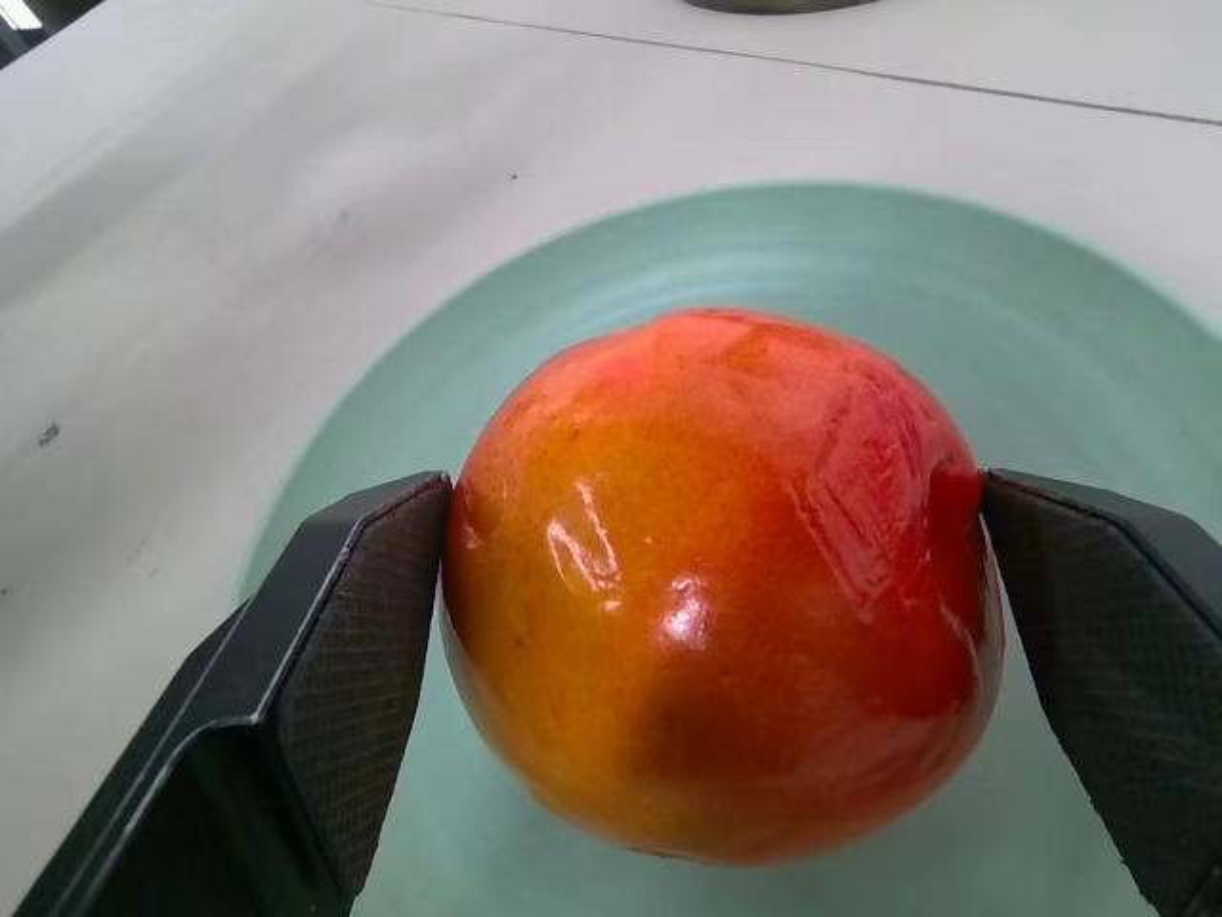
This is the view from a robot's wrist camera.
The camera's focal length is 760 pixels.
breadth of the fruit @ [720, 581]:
64 millimeters.
